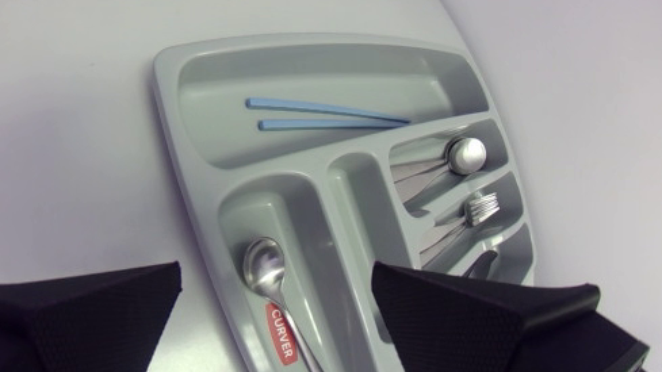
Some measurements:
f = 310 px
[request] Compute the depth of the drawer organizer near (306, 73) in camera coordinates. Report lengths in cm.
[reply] Depth: 23.4 cm.
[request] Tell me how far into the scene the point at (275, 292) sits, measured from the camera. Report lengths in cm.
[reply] Depth: 17.4 cm.
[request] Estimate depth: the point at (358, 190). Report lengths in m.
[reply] Close to 0.213 m.
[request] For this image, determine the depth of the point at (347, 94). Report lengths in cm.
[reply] The point at (347, 94) sits about 26.6 cm away.
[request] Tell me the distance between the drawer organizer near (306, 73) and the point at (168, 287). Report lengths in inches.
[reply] The distance is about 7.8 in.
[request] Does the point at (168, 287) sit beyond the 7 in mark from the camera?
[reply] no
